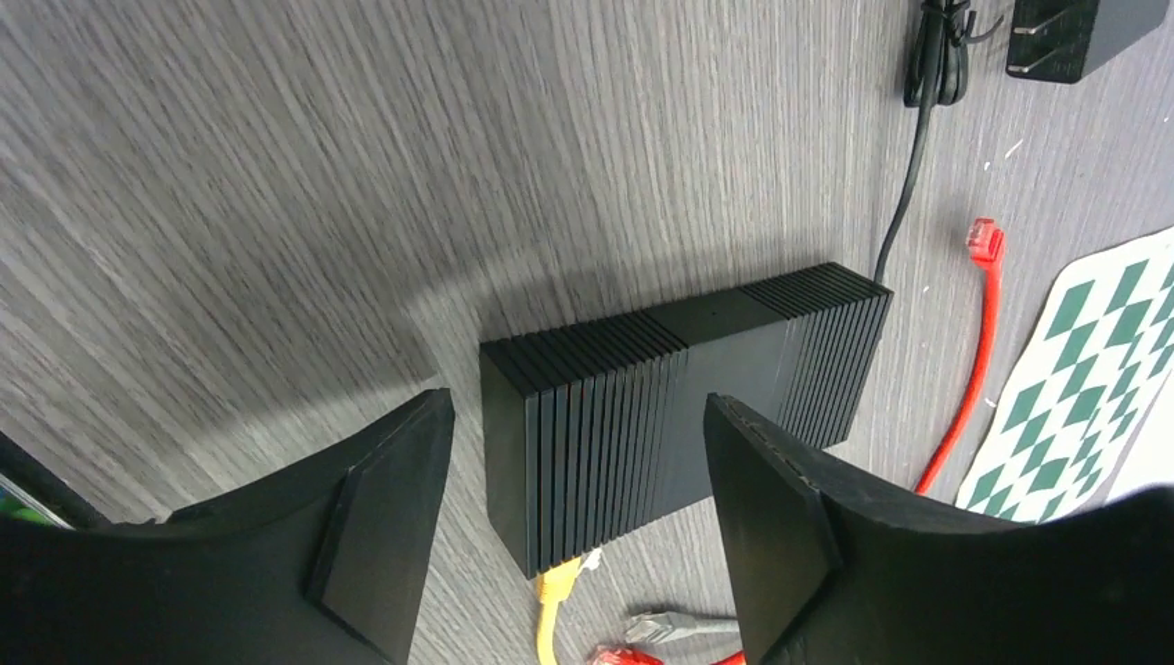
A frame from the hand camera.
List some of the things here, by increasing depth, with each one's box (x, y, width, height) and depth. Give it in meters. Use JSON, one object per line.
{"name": "black ribbed box", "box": [480, 263, 412, 315], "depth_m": 0.159}
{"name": "black cable", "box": [874, 0, 130, 283], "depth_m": 0.187}
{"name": "red ethernet cable", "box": [915, 219, 90, 276], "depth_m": 0.259}
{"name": "green white checkered board", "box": [955, 229, 219, 293], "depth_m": 0.431}

